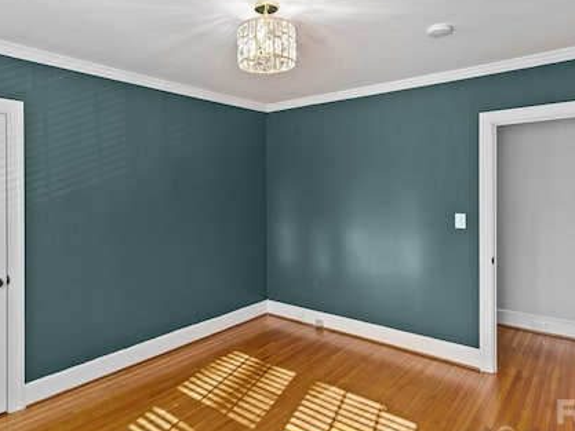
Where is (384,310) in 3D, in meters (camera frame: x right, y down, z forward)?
(0.96, 0.95, 4.46)

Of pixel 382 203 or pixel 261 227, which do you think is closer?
pixel 382 203

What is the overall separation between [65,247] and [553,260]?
4.87 metres

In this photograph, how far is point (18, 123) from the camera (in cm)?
290

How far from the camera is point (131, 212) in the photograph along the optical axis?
147 inches

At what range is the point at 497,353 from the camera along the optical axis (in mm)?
4043

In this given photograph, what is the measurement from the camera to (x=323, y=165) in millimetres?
4774

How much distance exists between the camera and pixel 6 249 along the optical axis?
2910mm

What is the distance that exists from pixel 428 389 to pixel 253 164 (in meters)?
2.91

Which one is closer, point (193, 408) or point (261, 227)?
point (193, 408)

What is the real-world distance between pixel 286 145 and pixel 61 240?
2726 mm

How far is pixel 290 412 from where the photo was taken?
10.2ft

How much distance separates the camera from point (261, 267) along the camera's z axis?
5.25 m

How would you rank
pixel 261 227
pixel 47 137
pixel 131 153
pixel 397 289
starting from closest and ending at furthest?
1. pixel 47 137
2. pixel 131 153
3. pixel 397 289
4. pixel 261 227

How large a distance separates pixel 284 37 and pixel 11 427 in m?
3.07

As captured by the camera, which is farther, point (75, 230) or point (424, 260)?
point (424, 260)

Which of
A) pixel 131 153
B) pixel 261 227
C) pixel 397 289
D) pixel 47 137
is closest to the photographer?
pixel 47 137

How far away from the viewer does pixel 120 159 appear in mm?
3604

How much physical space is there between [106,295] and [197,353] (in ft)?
3.50

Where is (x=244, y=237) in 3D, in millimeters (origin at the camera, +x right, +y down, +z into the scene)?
(-514, 248, 4978)

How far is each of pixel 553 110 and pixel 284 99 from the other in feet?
8.53

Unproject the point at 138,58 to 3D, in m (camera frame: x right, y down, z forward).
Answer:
(-1.19, -1.26, 3.23)

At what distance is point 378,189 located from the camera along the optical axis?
14.5ft
